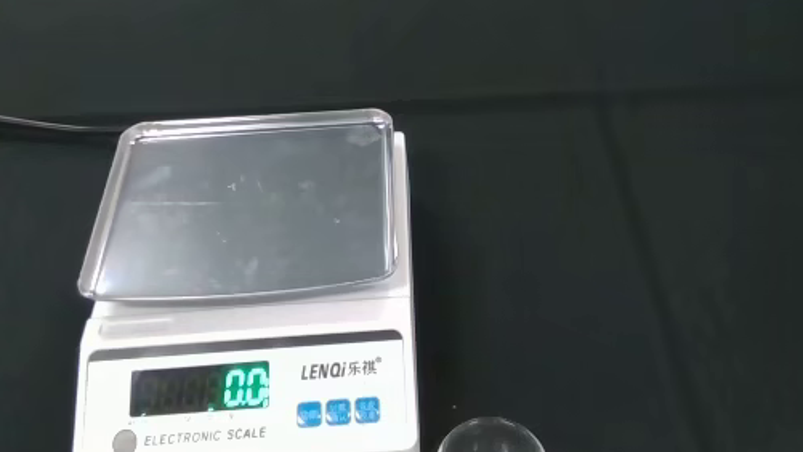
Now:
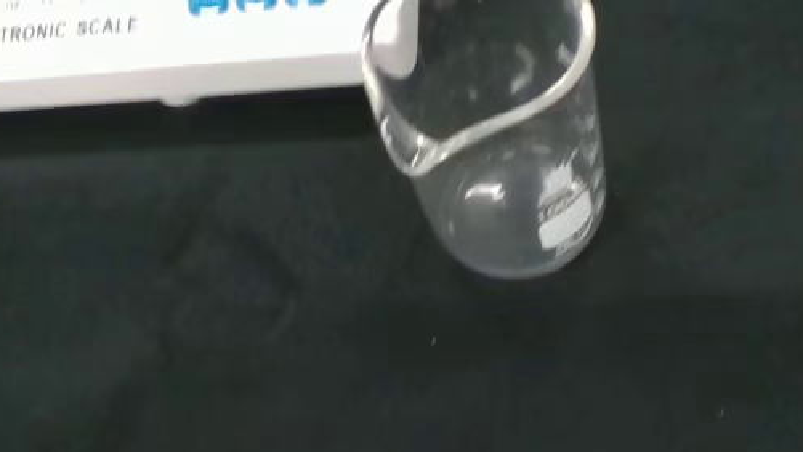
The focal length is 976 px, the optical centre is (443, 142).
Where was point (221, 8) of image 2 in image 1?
[317, 423]
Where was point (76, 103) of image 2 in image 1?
out of view
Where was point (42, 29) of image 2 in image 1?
[204, 435]
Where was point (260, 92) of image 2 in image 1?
out of view
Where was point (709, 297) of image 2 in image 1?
out of view
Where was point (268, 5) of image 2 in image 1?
[345, 422]
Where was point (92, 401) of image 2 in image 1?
out of view
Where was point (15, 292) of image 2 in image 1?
out of view
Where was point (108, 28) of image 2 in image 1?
[247, 434]
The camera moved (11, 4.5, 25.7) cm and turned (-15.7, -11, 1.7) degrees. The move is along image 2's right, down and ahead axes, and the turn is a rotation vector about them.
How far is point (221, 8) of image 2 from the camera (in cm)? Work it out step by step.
Same point in image 1: (317, 423)
Lens distortion: small
Without the rotation = (317, 423) rotated by (15.7, 11, -1.7) degrees = (512, 147)
Disparity in x = 512 − 221 = 291 px
Pixels from centre = 512 − 443 = 69 px
Depth = (focal length × move right − pixels from centre × move ahead) / disparity = (976 × 11 − 69 × 25.7) / 291 = (10736 − 1773.3) / 291 = 8962.7 / 291 = 30.8 cm
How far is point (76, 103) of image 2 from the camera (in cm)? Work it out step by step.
Same point in image 1: out of view, so can't triangulate
Depth by eye ≈ 32.2 cm
